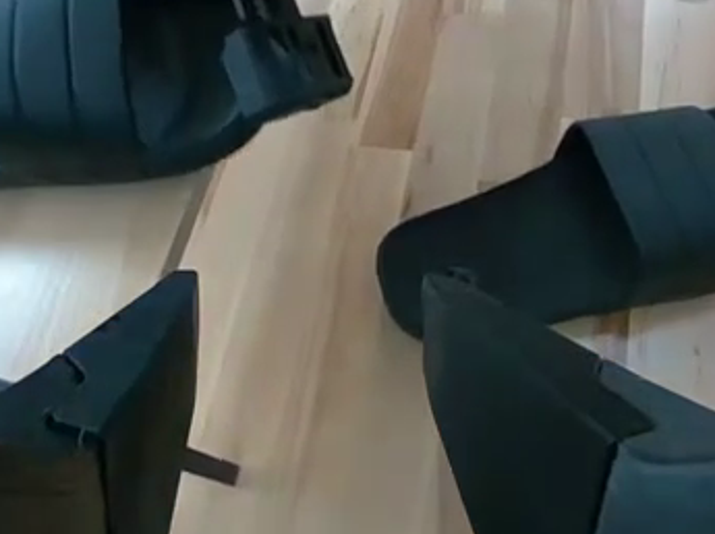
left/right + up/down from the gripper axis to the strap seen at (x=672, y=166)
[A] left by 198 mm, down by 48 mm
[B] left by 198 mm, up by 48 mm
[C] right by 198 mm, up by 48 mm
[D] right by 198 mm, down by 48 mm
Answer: D
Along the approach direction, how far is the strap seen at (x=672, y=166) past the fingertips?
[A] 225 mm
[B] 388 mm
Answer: A
